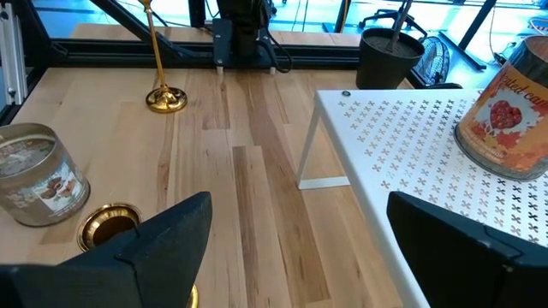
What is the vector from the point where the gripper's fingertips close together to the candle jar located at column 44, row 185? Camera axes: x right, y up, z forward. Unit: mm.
(-245, -12, 164)
